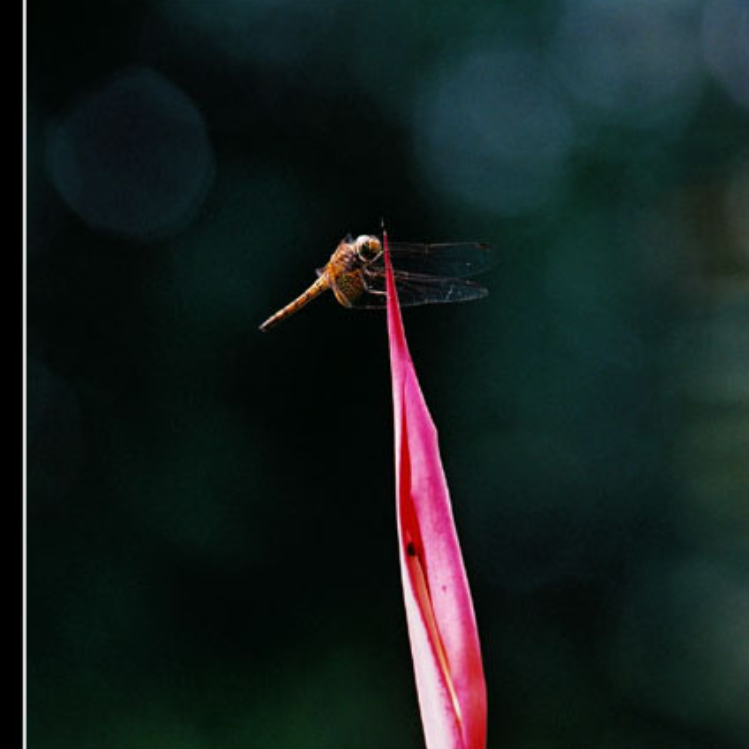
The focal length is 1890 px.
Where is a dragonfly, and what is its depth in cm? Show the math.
Pixel: (408, 274)
Opposite edges: (265, 318), (493, 260)
Size in the image = √((493 − 265)² + (318 − 260)²) = 235 px
Actual size ≈ 4.7 cm
Depth = focal length × actual size / size in the image = 1890 × 4.7 / 235 = 37.8 cm
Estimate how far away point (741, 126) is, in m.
0.382
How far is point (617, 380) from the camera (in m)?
0.393
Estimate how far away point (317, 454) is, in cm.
40.4
